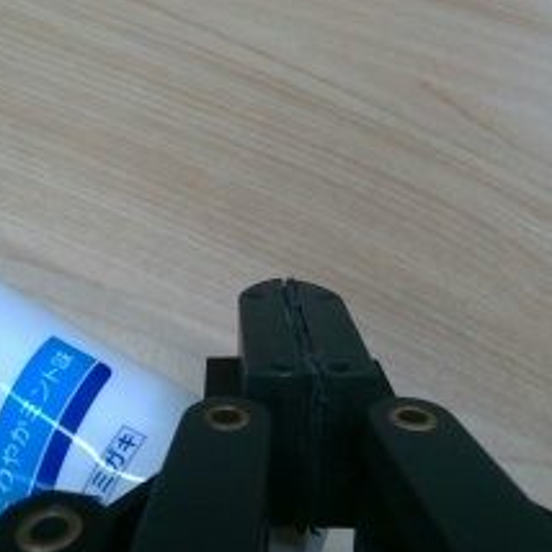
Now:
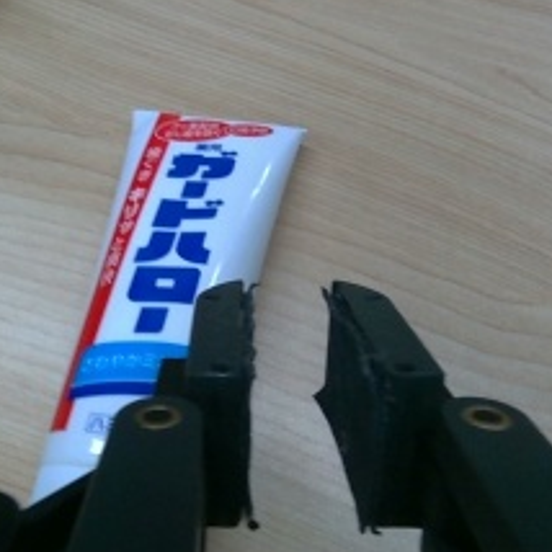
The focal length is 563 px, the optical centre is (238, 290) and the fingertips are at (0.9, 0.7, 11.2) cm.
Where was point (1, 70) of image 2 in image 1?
out of view
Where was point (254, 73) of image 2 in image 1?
[106, 81]
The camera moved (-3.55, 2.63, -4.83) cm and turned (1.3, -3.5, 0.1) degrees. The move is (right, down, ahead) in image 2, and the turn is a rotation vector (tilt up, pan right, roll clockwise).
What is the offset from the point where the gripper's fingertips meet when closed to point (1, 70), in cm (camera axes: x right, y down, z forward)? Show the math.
In image 1: out of view, so can't triangulate
Estimated depth ~ 22.0 cm
Right of the camera ~ -9.4 cm
Down from the camera ~ -8.7 cm
From the fingertips = (right, down, depth) - fingertips = (-9.4, -8.7, 22.0) - (0.9, 0.7, 11.2) = (-10.3, -9.4, 10.8) cm
Between the fingers? no
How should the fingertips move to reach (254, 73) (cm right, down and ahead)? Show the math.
In image 1: (106, 81)
Lens distortion: small
Without the rotation = (106, 81) rotated by (-1.3, 3.5, -0.1) degrees = (142, 98)
Shift in x = 142 - 254 = -112 px
Pixels from centre = 142 - 238 = -96 px
Depth = (focal length * move right - pixels from centre * move ahead) / shift = (563 * (-3.55) - (-96) * (-4.83)) / (-112) = (-1998.65 - 463.68) / (-112) = -2462.33 / (-112) = 22.0 cm
Right of the camera = (x - centre x) * depth / focal length = (254 - 238) * 22.0 / 563 = 0.6 cm
Down from the camera = (y - centre y) * depth / focal length = (73 - 290) * 22.0 / 563 = -8.5 cm
From the fingertips = (right, down, depth) - fingertips = (0.6, -8.5, 22.0) - (0.9, 0.7, 11.2) = (-0.3, -9.2, 10.8) cm
Between the fingers? no
